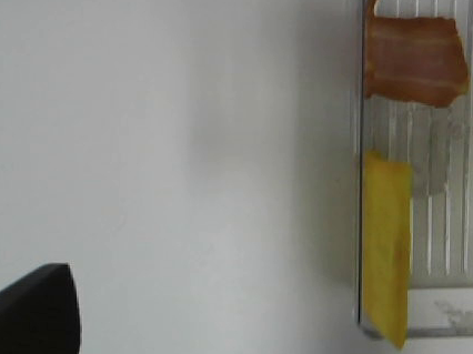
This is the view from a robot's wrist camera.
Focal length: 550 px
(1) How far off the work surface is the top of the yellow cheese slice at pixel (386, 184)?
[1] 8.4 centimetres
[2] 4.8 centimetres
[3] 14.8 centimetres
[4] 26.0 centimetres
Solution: [1] 8.4 centimetres
